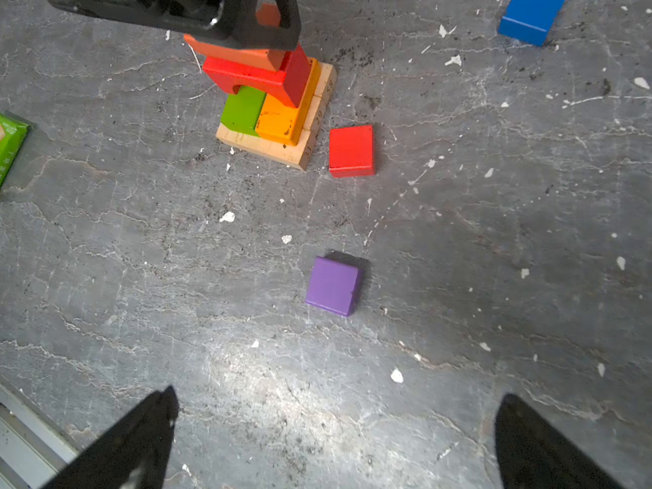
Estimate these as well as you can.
**Question:** After turning this image a quarter turn counterclockwise, is the red cube seen at (350, 141) above or below the blue cube seen at (535, 4)?
**Answer:** below

**Question:** In image pixel coordinates, with x growing rightward, does the blue cube seen at (535, 4) have a smaller x value than the purple cube seen at (333, 282)?
**Answer:** no

